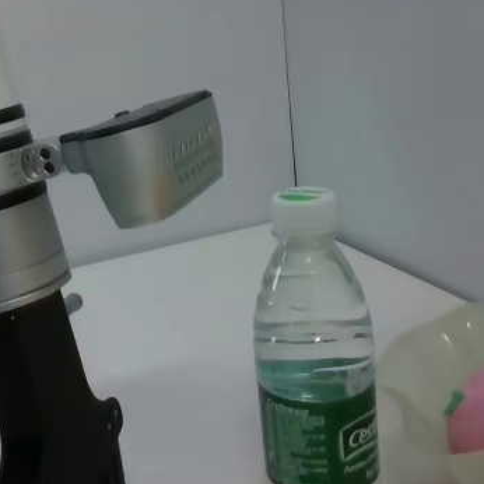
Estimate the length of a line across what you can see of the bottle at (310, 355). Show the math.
Actual size ~ 5.7 cm
Opposite edges: (256, 357), (374, 353)
Apparent size = sqrt((374 - 256)**2 + (357 - 353)**2) = 118 px
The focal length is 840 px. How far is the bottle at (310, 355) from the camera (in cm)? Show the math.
Distance = focal length * actual size / apparent size = 840 * 5.7 / 118 = 40.6 cm
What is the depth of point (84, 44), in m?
0.84
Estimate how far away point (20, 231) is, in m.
0.35
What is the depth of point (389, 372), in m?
0.49
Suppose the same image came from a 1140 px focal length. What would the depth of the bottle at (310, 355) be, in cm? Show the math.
Distance = focal length * actual size / apparent size = 1140 * 5.7 / 118 = 55.1 cm
